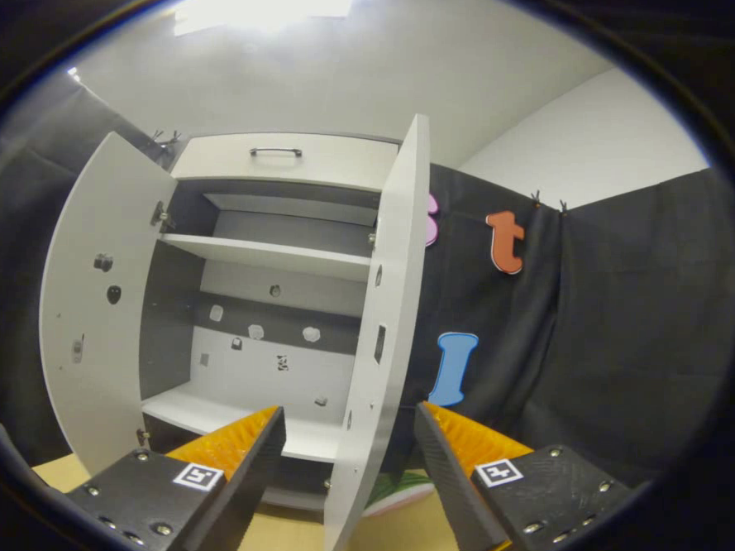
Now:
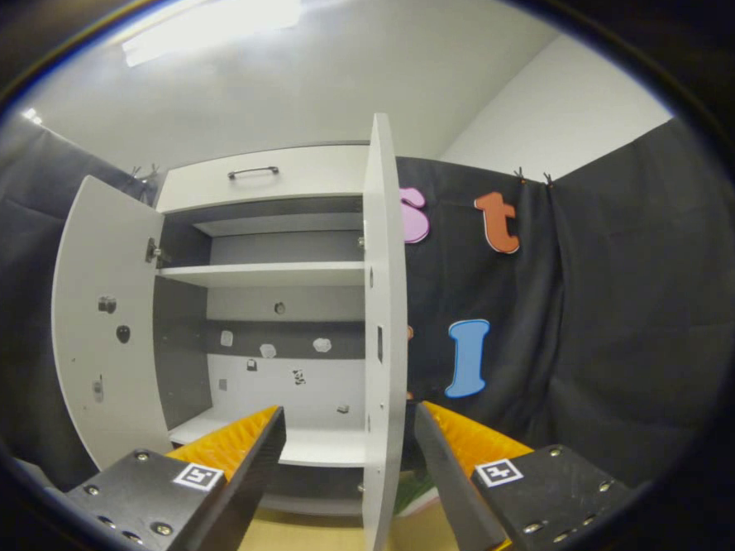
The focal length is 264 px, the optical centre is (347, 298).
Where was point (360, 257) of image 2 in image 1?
[367, 253]
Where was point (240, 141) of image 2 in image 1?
[265, 121]
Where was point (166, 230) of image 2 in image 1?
[176, 196]
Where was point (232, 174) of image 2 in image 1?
[254, 151]
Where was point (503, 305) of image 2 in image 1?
[495, 324]
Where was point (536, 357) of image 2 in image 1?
[517, 379]
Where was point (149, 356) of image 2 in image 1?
[136, 321]
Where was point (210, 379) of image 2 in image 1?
[192, 352]
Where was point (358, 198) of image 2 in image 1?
[376, 194]
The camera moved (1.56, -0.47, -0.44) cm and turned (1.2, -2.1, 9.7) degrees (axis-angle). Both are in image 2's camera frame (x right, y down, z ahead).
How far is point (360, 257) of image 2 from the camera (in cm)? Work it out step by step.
Match in image 1: (367, 253)
Lens distortion: small
Corrected for the turn = (367, 253) rotated by (-1.2, 2.1, -9.7) degrees = (369, 255)
Shift in x = 369 - 360 = 9 px, too small to triangulate
Depth ≈ 76.3 cm
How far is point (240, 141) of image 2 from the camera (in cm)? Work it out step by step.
Match in image 1: (265, 121)
Lens distortion: too large to triangulate
Depth ≈ 162.5 cm
